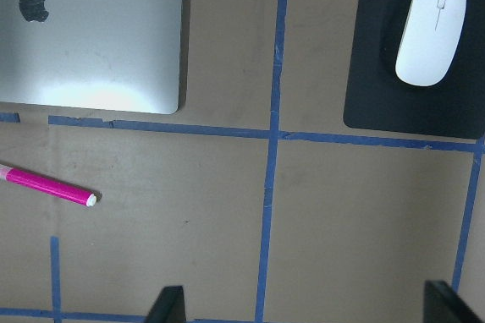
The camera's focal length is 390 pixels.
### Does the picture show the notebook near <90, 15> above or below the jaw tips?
Above

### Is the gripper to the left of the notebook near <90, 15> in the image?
No

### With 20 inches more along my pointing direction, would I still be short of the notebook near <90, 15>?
No

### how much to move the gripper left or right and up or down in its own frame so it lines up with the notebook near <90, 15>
8.0 inches to the left, then 6.7 inches up

